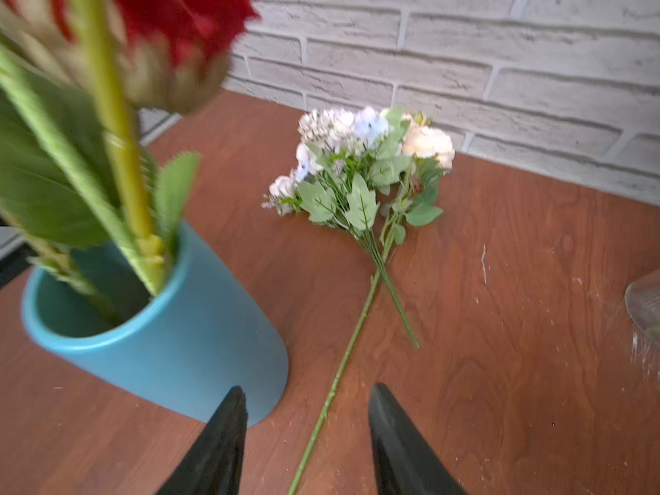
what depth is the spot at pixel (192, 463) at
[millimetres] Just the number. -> 62
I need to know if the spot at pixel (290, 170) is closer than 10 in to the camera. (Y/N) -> N
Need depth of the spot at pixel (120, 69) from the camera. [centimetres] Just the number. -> 7.5
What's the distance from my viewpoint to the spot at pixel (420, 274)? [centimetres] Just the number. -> 34.3
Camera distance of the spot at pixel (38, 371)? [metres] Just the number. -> 0.295
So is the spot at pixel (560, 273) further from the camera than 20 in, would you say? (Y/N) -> N
